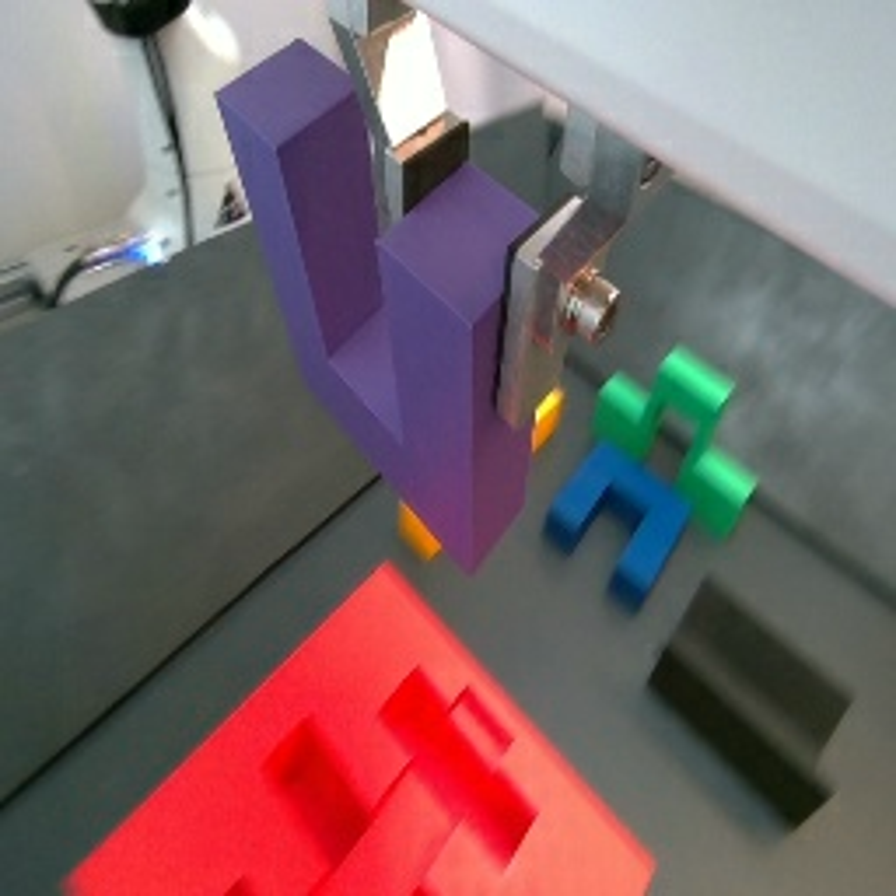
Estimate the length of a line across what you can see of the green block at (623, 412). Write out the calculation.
Real span ~ 6.1 cm
Edge pixels: (599, 399), (654, 429)
Apparent span = sqrt((654 - 599)**2 + (429 - 399)**2) = 63 px
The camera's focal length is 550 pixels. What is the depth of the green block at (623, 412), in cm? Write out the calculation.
Depth = focal length * real span / apparent span = 550 * 6.1 / 63 = 53.3 cm
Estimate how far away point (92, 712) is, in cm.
37.9
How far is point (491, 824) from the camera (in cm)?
36.1
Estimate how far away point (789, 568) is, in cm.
52.1
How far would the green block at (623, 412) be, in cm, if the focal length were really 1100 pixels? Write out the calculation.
Depth = focal length * real span / apparent span = 1100 * 6.1 / 63 = 106.5 cm
